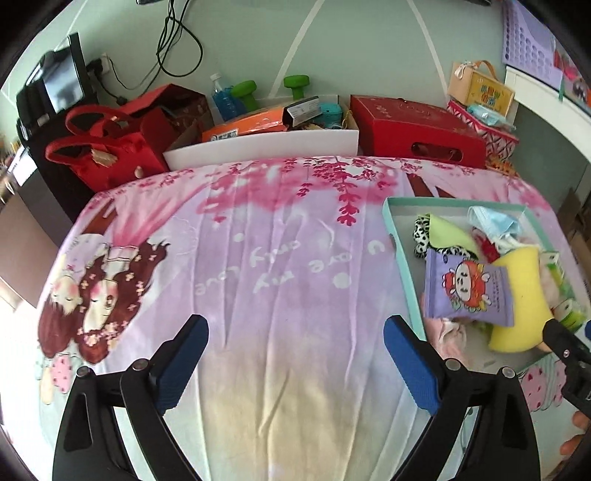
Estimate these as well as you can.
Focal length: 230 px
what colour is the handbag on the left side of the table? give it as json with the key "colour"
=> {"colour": "red"}
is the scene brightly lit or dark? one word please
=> bright
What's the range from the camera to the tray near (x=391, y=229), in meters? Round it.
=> 0.24
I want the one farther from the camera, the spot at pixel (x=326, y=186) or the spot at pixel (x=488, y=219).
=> spot at pixel (x=326, y=186)
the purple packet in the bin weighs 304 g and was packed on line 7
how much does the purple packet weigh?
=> 304 g
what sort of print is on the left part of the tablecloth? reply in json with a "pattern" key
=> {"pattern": "cartoon girls with long brown hair"}
